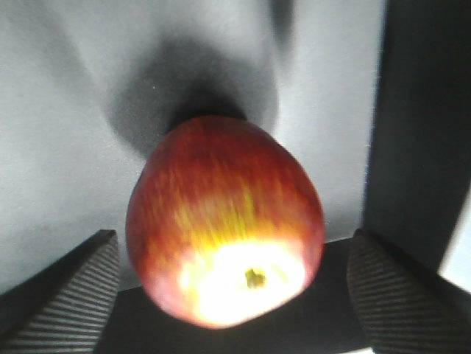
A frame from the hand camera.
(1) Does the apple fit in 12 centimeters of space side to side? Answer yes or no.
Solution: yes
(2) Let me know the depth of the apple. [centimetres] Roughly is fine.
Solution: It's 11 centimeters away.
